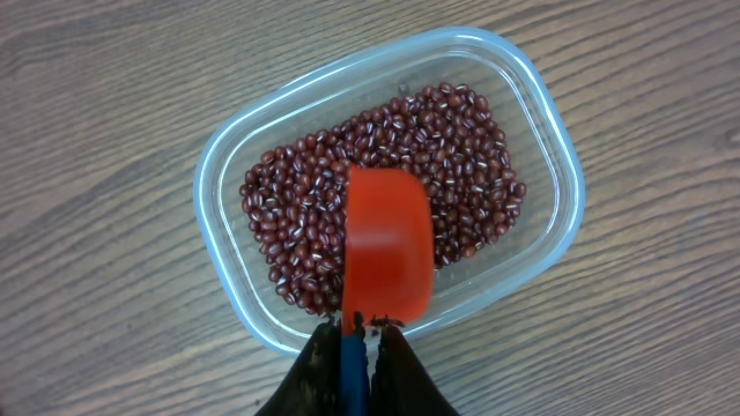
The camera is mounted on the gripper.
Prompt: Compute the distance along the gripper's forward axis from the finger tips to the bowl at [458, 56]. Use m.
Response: 0.109m in the pointing direction.

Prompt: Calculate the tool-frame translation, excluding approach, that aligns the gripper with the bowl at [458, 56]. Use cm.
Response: Move the gripper 4.0cm right and 6.3cm up.

